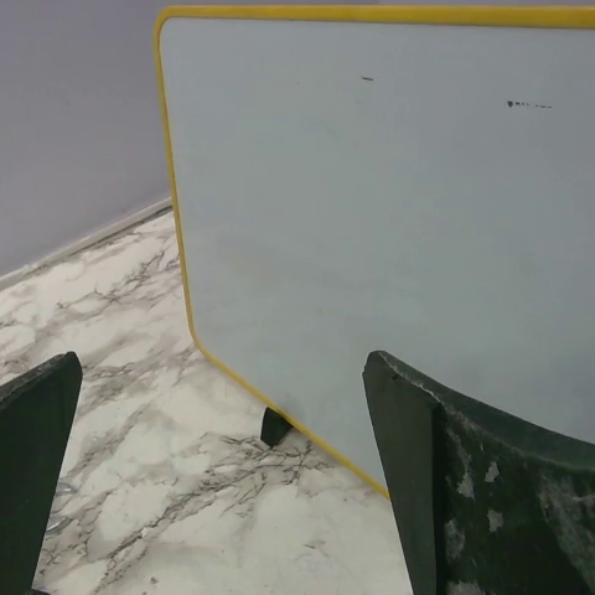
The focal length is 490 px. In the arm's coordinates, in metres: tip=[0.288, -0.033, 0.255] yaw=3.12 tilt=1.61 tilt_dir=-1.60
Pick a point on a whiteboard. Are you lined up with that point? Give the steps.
Whiteboard: pixel (407, 189)
Where the gripper would land if it went straight down: (357, 564)
Error right in the picture ~ 0.076 m
Error up in the picture ~ 0.102 m
Picture right, in the arm's axes = (cos(yaw), sin(yaw)) = (cos(3.12), sin(3.12)) = (-1.000, 0.022)
Picture up, in the arm's axes = (-sin(yaw), cos(yaw)) = (-0.022, -1.000)
Move = error right * picture right + error up * picture up = 0.076 * (-1.000, 0.022) + 0.102 * (-0.022, -1.000) = (-0.078, -0.100) m
Target = tip + move = (0.288, -0.033) + (-0.078, -0.100) = (0.210, -0.133) m
Length of the move = sqrt((-0.078)**2 + (-0.100)**2) = 0.127 m
Lined up (within 0.02 m)? 0.127 >= 0.02, so no
